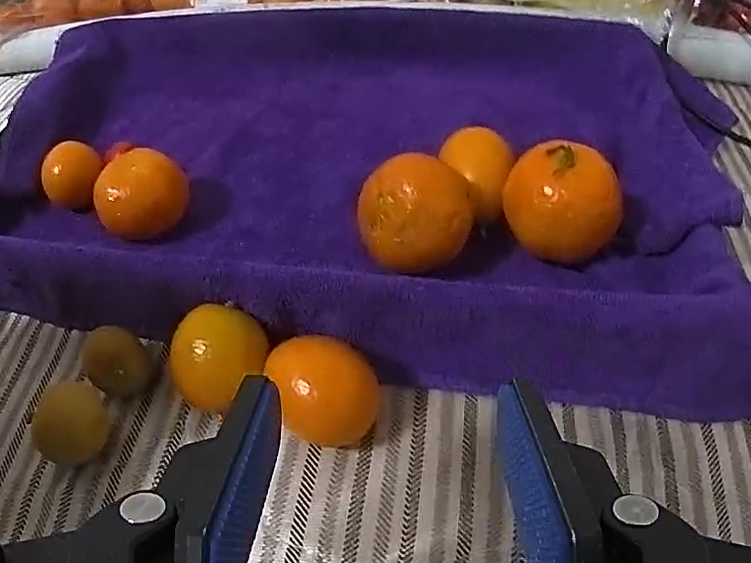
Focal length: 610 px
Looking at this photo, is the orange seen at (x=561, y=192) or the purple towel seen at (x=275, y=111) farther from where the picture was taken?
The purple towel.
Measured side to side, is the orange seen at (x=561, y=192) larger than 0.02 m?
Yes.
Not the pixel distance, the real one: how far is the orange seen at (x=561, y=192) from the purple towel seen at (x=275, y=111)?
Approx. 17.5 cm.
